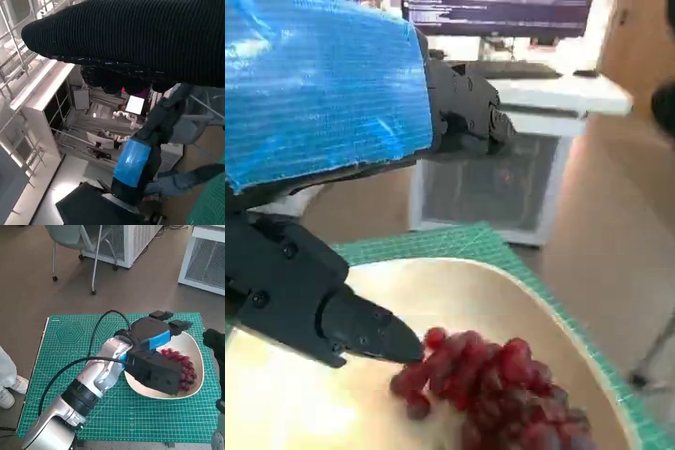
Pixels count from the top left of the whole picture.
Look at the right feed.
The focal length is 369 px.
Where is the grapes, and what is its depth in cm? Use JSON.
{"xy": [487, 385], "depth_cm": 24.6}
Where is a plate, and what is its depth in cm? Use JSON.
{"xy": [278, 393], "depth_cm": 24.7}
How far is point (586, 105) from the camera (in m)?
1.123
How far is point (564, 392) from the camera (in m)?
0.241
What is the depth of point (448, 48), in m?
1.354
